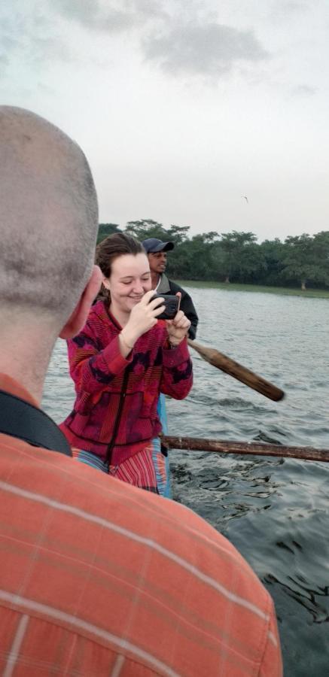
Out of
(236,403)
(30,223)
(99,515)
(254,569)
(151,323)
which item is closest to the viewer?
(99,515)

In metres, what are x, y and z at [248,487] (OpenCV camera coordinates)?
(0.99, 1.77, 6.18)

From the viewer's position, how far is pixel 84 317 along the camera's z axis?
52.1 inches

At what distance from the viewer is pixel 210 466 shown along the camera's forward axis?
22.4 ft

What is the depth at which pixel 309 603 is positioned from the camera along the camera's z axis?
4016 mm

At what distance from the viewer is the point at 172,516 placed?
3.12 feet

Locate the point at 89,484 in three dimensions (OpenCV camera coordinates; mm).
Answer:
(-127, 250, 892)

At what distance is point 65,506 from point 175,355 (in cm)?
288

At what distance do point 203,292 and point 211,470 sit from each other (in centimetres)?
5980

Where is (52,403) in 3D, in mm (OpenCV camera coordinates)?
(-2166, 1257, 10078)

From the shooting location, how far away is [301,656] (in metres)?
3.46

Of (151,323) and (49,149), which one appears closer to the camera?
(49,149)

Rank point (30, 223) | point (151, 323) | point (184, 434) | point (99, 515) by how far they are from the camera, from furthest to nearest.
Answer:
point (184, 434) > point (151, 323) > point (30, 223) > point (99, 515)

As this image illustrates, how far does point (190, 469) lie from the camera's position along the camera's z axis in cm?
664

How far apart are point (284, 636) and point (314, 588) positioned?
69 cm

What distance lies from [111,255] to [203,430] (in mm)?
5474

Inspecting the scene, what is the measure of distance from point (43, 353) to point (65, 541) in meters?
0.39

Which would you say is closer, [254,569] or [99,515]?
[99,515]

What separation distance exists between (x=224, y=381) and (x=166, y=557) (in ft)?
42.7

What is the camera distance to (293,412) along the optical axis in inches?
412

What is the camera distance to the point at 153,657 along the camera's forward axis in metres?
0.83

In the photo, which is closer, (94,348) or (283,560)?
(94,348)

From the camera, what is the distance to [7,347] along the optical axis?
100 centimetres
